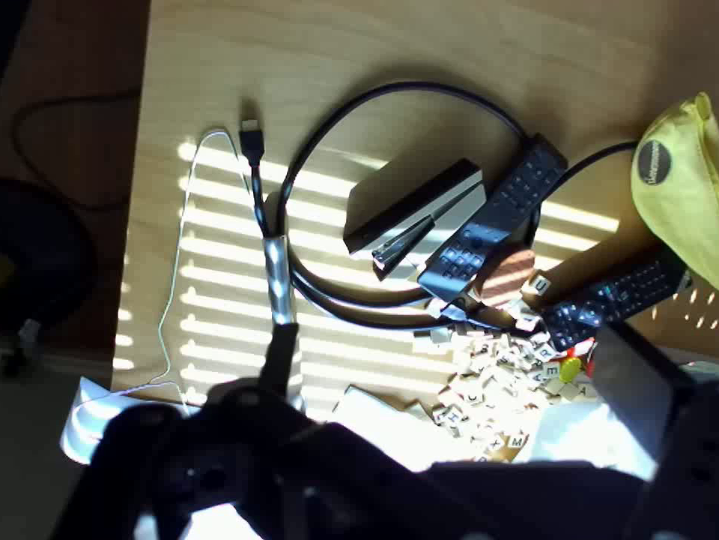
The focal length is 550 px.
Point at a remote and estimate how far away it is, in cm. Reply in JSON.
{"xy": [454, 263], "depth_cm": 53.5}
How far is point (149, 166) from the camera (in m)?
0.48
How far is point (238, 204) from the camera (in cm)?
50.8
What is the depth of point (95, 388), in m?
0.56
